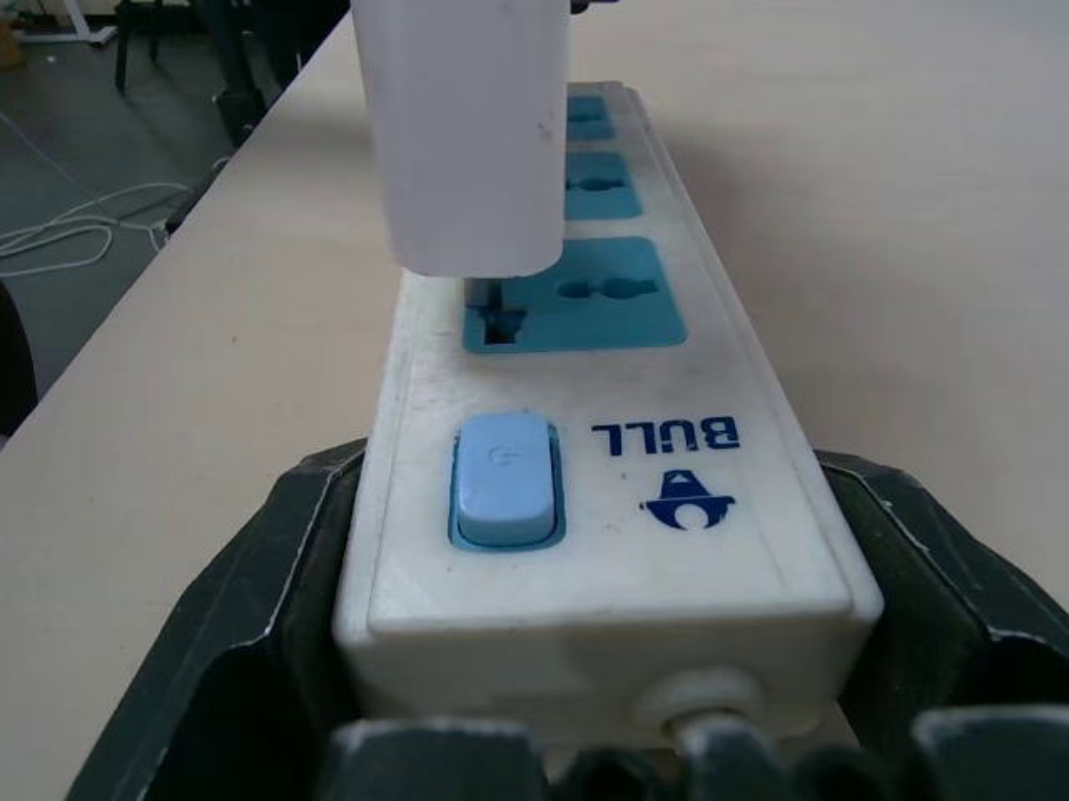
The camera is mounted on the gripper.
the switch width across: 1 centimeter.
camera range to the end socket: 11 centimeters.
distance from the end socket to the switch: 5 centimeters.
